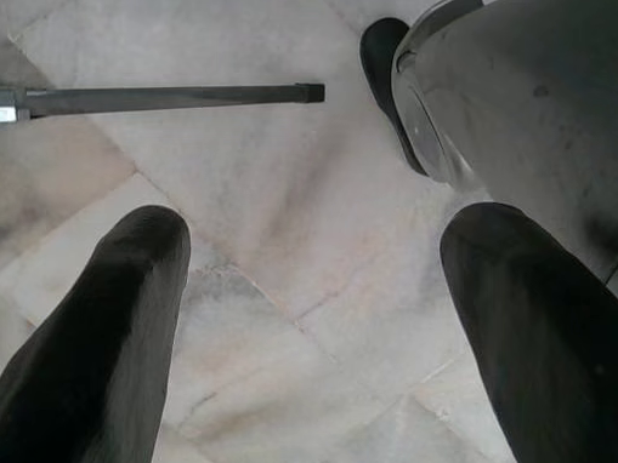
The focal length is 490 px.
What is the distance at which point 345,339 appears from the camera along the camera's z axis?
67.4cm

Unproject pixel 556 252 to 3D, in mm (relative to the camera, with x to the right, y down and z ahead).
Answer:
(39, 3, 79)

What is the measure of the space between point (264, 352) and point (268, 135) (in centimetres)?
30.5

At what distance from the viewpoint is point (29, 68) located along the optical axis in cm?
57.7

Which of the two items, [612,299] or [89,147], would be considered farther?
[89,147]

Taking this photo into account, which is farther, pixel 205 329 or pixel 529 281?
pixel 205 329

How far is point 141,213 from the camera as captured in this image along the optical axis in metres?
0.095

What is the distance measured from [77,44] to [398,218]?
45.6 cm

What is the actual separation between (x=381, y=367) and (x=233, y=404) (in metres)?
0.224

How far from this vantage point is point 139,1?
0.549 metres

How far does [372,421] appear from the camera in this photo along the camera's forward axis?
0.712 meters

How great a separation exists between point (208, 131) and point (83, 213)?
210mm

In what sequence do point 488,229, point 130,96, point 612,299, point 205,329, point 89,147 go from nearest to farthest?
point 612,299, point 488,229, point 130,96, point 89,147, point 205,329

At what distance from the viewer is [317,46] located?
0.560 meters

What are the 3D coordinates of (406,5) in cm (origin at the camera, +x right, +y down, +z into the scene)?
(11.0, -25.8, 54.3)

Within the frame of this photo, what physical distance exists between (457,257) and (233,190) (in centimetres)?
53.7

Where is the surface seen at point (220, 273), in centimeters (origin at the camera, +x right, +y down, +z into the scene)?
(-12.1, 5.7, 65.3)

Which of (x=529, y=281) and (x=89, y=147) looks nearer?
(x=529, y=281)

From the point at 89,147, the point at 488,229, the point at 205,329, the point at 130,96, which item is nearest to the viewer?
the point at 488,229

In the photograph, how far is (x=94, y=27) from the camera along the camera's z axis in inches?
22.02

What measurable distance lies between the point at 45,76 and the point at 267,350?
1.536 feet

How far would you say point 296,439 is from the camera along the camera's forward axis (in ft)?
2.392

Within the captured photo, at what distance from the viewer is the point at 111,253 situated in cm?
7.7
